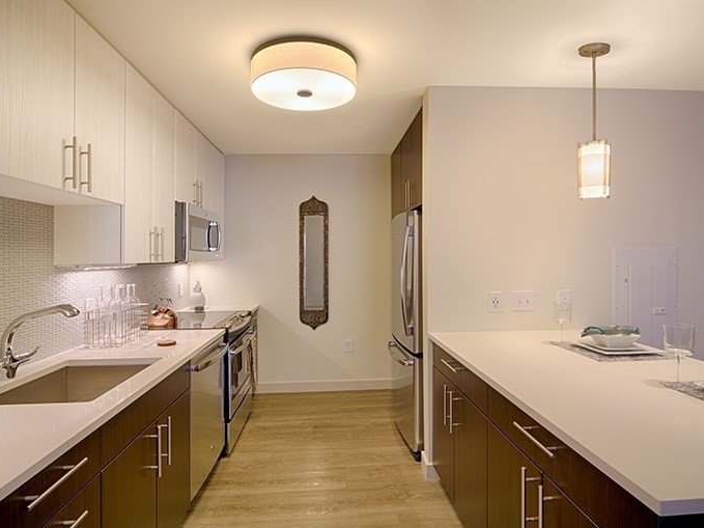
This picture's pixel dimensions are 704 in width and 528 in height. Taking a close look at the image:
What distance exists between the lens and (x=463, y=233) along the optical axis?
266cm

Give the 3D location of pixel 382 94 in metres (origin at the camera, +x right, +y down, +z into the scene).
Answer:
(0.18, -1.01, 2.79)

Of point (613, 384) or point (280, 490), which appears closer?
point (613, 384)

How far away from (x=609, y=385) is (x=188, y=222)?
2.61m

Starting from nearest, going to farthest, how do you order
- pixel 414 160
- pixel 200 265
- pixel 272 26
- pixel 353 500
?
1. pixel 272 26
2. pixel 353 500
3. pixel 414 160
4. pixel 200 265

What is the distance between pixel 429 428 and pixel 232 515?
1167 millimetres

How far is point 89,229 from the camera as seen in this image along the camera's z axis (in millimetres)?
2263

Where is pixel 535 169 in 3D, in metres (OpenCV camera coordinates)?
(1.07, -0.55, 2.66)

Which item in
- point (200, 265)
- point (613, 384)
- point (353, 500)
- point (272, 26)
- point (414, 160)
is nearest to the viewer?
point (613, 384)

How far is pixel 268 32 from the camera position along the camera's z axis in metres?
2.05

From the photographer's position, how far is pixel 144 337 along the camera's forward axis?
105 inches

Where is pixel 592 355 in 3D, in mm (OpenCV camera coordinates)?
(1052, 398, 1984)

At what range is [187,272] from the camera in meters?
4.23

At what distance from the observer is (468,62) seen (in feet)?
7.61

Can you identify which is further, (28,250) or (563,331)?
(563,331)

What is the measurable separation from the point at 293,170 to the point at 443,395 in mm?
2827

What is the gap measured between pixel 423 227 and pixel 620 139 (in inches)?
49.6

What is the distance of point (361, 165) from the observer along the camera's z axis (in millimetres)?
4571

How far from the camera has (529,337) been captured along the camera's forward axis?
2.44 meters

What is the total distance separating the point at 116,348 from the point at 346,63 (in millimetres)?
1774

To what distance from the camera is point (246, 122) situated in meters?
3.43

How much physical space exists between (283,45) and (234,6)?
11.2 inches

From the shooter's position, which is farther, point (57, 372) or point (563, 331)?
point (563, 331)
